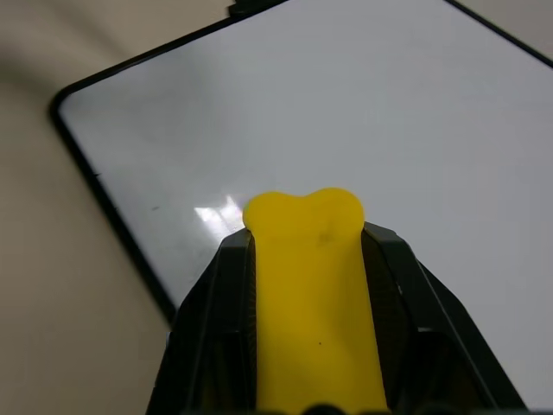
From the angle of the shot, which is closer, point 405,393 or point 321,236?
point 405,393

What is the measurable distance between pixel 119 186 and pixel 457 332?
104 millimetres

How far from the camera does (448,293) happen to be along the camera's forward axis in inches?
2.64

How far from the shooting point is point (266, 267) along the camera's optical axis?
0.295ft

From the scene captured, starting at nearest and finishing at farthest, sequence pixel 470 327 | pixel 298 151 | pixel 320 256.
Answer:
pixel 470 327 < pixel 320 256 < pixel 298 151

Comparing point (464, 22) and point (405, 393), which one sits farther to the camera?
point (464, 22)

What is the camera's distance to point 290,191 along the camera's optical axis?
0.389 ft

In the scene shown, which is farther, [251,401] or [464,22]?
[464,22]

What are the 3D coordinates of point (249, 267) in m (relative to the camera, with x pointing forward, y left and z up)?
(0.078, 0.005, -0.014)

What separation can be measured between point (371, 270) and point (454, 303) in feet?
0.074

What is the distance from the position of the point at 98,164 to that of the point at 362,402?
0.107 m

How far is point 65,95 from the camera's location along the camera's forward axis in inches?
5.06

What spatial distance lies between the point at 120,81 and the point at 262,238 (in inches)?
3.60

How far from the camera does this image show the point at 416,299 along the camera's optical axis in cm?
6.5

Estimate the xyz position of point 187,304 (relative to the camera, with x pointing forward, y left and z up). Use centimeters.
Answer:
(6.7, 1.7, -1.9)

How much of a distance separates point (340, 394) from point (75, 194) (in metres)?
0.099

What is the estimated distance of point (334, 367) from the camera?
0.252ft

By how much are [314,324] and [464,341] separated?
33 mm

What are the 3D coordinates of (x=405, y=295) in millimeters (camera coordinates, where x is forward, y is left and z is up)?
(65, -26, -17)

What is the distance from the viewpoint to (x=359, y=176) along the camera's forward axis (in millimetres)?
122

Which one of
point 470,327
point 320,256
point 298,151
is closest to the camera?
point 470,327

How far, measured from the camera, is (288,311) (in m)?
0.083

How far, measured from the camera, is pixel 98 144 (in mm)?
120
